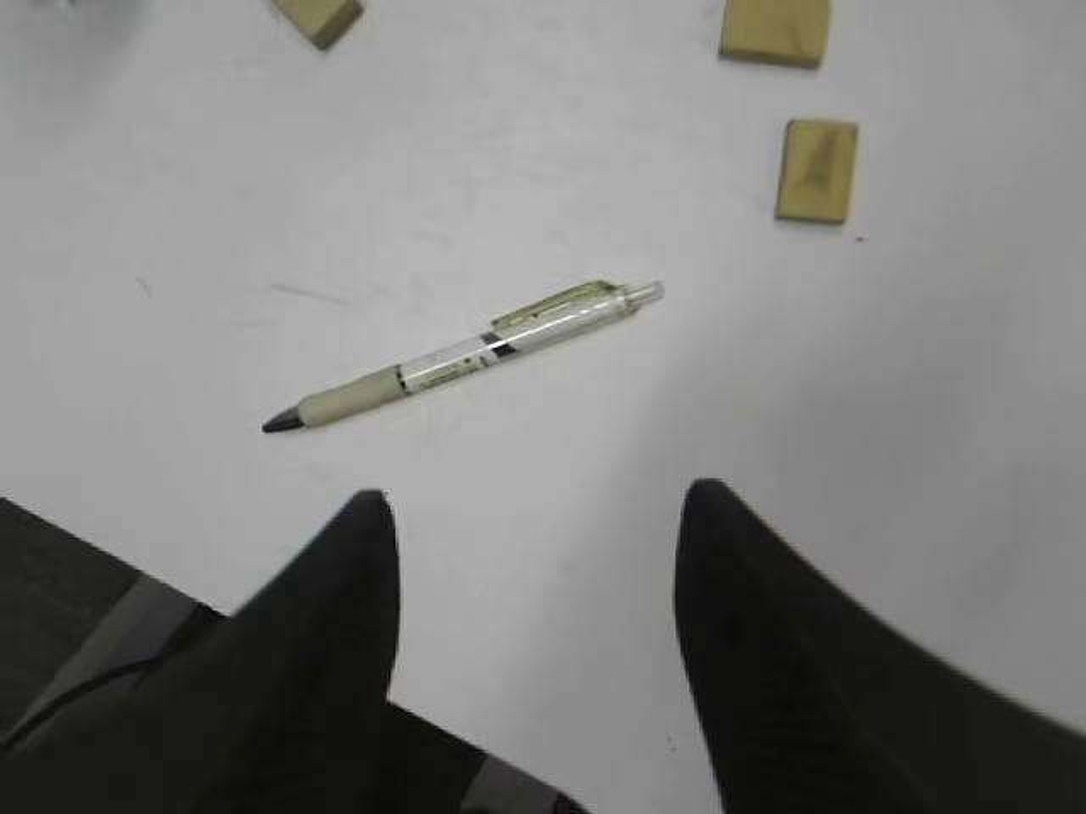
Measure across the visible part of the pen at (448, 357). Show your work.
Actual span ≈ 14.3 cm
Edges: (263, 425), (658, 281)
Apparent span = √((658 - 263)² + (425 - 281)²) = 420 px
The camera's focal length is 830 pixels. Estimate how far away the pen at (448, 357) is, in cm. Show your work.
Depth = focal length × actual span / apparent span = 830 × 14.3 / 420 = 28.3 cm
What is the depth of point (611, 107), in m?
0.274
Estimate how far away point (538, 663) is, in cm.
29.2
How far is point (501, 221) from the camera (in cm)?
27.9
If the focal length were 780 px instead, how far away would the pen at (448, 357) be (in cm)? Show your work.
Depth = focal length × actual span / apparent span = 780 × 14.3 / 420 = 26.6 cm
